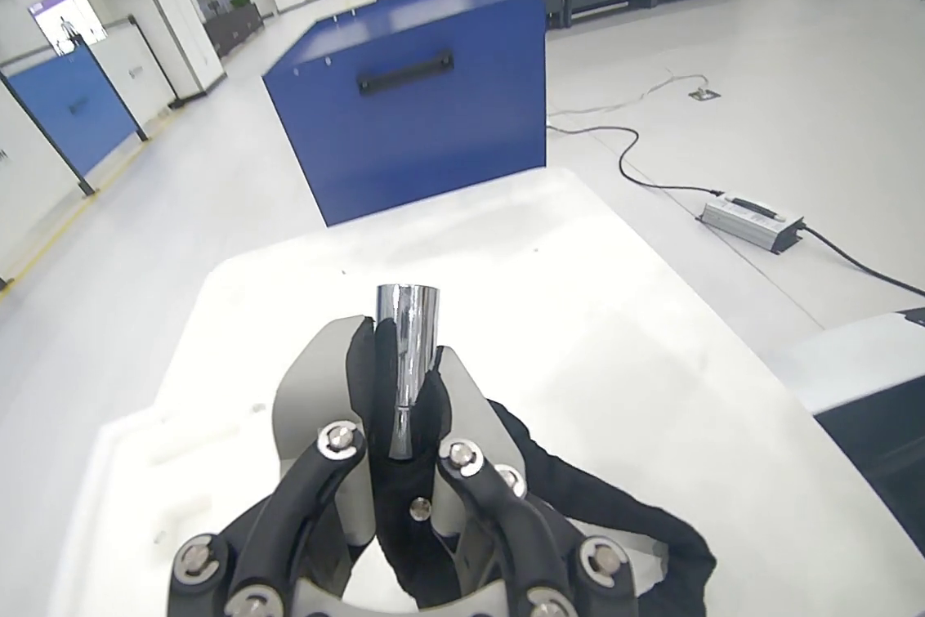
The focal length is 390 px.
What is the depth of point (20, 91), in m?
2.994
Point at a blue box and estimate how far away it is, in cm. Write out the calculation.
Pixel: (418, 94)
Edges: (286, 131), (543, 59)
Size in pixels = sqrt((543 - 286)**2 + (131 - 59)**2) = 267 px
True size ~ 40.2 cm
Depth = focal length * true size / size in pixels = 390 * 40.2 / 267 = 58.7 cm
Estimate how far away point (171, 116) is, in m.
4.957
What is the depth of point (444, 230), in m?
0.550
